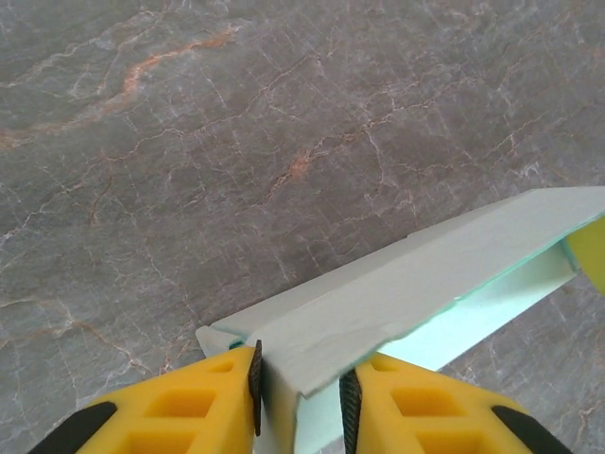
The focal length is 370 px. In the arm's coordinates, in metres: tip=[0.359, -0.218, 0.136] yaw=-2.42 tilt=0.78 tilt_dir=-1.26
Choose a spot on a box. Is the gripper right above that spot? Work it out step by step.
Box: pixel (425, 274)
Where the gripper would land: (302, 365)
Offset right in the picture ~ 0.042 m
Offset up in the picture ~ 0.024 m
Picture right, in the arm's axes = (cos(yaw), sin(yaw)) = (cos(-2.42), sin(-2.42)) = (-0.751, -0.661)
Picture up, in the arm's axes = (-sin(yaw), cos(yaw)) = (0.661, -0.751)
Move = offset right * picture right + offset up * picture up = 0.042 * (-0.751, -0.661) + 0.024 * (0.661, -0.751) = (-0.016, -0.046) m
Target = tip + move = (0.359, -0.218) + (-0.016, -0.046) = (0.343, -0.264) m
Distance to move = sqrt((-0.016)**2 + (-0.046)**2) = 0.049 m
Lined up (within 0.02 m)? 0.049 >= 0.02, so no
